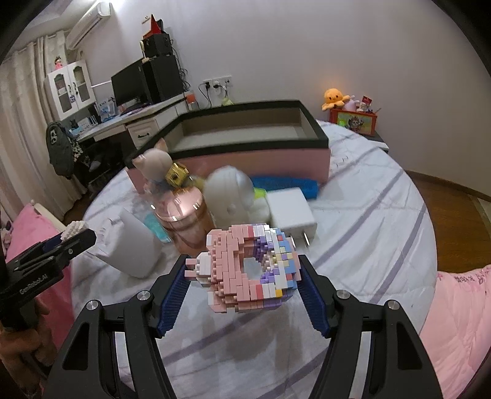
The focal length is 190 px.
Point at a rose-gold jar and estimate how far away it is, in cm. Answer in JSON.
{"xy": [187, 215], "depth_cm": 14.5}
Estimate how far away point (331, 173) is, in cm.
22.9
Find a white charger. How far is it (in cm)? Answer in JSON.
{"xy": [292, 211], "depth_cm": 16.6}
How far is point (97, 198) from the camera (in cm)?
28.6
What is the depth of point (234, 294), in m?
0.085
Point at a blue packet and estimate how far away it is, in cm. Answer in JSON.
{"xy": [285, 185], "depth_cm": 20.7}
